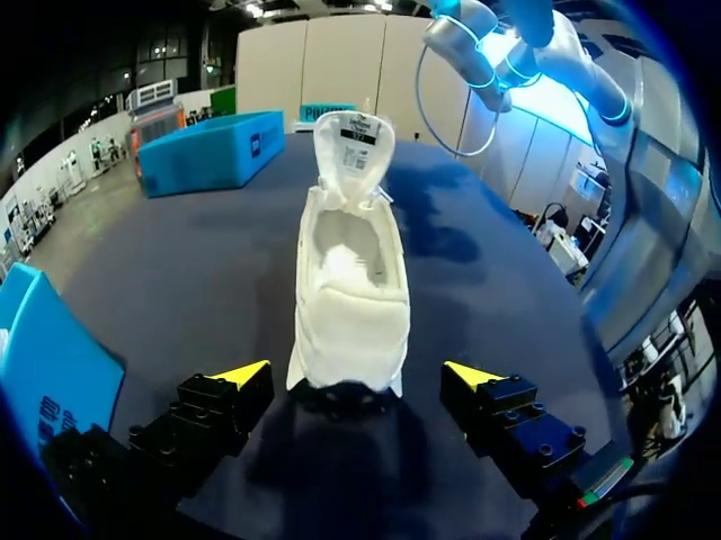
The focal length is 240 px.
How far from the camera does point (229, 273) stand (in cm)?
25.8

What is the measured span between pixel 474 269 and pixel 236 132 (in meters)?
0.485

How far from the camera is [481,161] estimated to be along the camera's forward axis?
6.313 ft

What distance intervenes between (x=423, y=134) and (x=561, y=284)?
2113 millimetres

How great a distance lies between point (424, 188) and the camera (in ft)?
1.653

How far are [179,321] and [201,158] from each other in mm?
368

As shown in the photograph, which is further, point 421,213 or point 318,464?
point 421,213

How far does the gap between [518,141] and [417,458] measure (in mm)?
2624

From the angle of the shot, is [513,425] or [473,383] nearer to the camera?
[513,425]

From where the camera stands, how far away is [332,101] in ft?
6.096

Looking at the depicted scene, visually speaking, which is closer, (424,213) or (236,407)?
(236,407)

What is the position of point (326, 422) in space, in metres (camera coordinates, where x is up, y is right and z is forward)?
(-0.113, -0.025, 0.157)

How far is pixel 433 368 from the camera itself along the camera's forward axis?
0.199 m

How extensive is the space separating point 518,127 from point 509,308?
2397mm

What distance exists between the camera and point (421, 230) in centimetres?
36.7

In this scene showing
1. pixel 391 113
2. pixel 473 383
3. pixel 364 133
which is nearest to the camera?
pixel 473 383

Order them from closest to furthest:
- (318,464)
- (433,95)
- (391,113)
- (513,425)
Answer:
1. (513,425)
2. (318,464)
3. (433,95)
4. (391,113)

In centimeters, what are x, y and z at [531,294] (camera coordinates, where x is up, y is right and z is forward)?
(-2.7, 25.4, 28.4)

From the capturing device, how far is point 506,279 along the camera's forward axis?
11.84 inches

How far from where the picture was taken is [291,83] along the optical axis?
1.750m

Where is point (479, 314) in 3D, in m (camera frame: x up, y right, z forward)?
(-0.045, 0.140, 0.250)

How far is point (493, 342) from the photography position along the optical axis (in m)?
0.221

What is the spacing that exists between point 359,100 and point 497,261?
2.213 m
